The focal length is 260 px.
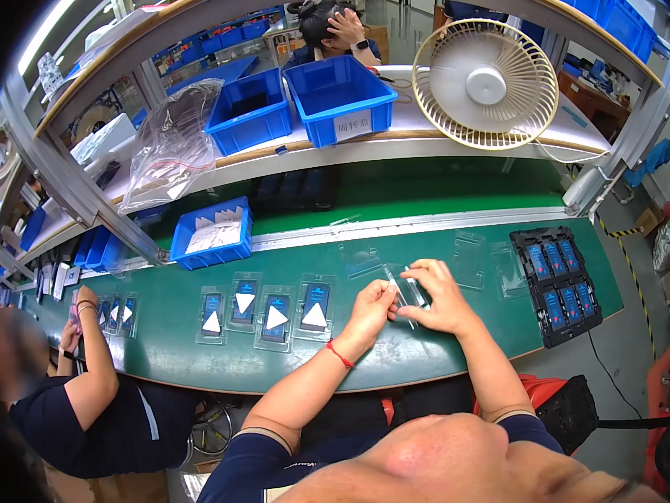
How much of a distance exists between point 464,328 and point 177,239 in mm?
610

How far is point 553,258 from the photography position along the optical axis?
0.43 m

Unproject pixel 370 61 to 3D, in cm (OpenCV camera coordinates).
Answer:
(10.5, -65.9, 70.9)

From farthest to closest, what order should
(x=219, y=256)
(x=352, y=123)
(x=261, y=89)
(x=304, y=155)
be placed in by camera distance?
(x=219, y=256)
(x=261, y=89)
(x=304, y=155)
(x=352, y=123)

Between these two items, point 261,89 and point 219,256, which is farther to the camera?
point 219,256

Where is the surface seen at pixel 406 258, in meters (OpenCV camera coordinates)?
(0.140, 0.015, 0.492)

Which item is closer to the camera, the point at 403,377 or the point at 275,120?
the point at 275,120

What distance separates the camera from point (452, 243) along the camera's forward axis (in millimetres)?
492

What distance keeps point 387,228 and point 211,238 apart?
39.6 centimetres

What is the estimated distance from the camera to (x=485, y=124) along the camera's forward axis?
0.31m

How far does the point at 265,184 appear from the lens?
0.61 m

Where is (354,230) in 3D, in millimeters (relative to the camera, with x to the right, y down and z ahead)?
(42, -43, 541)

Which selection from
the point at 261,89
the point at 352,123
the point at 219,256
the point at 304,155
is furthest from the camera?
the point at 219,256

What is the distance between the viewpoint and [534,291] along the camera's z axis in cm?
40.8

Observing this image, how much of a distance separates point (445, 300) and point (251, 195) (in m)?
0.50

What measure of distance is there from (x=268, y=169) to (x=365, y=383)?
388 mm

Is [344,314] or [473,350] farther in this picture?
[344,314]

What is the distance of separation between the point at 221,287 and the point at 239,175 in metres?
0.24

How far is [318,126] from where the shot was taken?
0.31 metres

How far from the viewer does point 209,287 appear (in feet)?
1.68

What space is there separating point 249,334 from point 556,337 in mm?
616

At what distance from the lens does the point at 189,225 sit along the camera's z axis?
567 mm

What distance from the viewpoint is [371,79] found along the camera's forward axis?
0.34 meters
